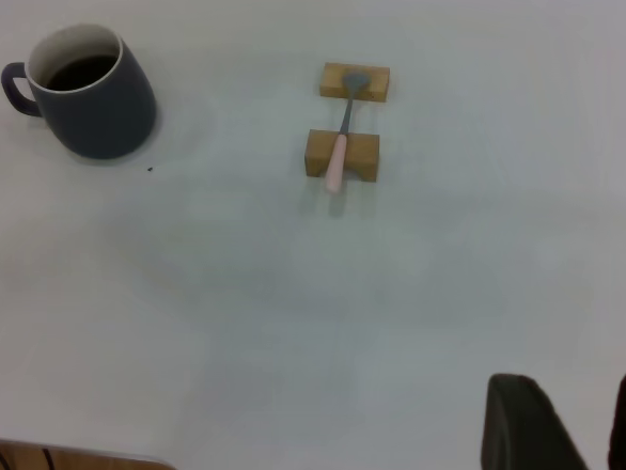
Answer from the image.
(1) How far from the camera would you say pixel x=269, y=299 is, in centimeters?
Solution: 51.0
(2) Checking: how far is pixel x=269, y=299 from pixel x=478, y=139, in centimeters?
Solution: 23.4
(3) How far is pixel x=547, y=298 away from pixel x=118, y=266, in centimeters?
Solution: 34.0
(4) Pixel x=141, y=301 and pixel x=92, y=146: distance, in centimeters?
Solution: 15.5
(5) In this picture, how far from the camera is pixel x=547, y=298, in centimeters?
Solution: 49.6
